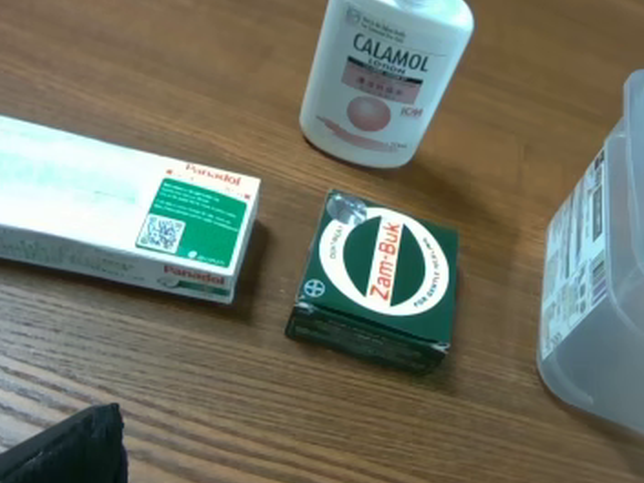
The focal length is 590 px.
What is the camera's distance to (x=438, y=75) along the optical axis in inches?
10.25

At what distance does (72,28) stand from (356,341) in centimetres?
22.8

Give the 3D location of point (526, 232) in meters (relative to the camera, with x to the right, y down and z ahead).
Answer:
(0.110, -0.005, 0.307)

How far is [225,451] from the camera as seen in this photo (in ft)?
0.695

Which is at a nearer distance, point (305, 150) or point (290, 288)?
point (290, 288)

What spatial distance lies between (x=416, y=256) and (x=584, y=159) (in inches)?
7.08

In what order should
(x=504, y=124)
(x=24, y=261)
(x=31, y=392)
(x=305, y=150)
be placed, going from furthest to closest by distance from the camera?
(x=504, y=124) > (x=305, y=150) > (x=24, y=261) > (x=31, y=392)

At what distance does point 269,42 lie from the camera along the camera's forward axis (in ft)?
1.172

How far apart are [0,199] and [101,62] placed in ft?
0.389

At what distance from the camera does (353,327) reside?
0.227m

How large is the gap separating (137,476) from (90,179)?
107 millimetres

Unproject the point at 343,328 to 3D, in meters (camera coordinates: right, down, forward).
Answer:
(0.009, 0.033, 0.229)

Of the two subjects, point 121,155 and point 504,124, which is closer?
point 121,155

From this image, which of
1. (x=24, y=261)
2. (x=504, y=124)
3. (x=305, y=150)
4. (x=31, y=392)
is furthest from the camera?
(x=504, y=124)

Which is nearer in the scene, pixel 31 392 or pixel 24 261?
pixel 31 392

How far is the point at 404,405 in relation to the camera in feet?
0.767

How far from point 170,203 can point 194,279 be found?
31 mm

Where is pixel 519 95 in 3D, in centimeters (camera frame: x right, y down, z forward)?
(13.4, -9.9, 38.6)

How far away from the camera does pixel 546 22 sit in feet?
1.511

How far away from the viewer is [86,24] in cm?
33.1

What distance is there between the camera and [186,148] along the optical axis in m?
0.293

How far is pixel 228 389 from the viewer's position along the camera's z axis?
225 millimetres

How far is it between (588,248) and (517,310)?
0.198ft
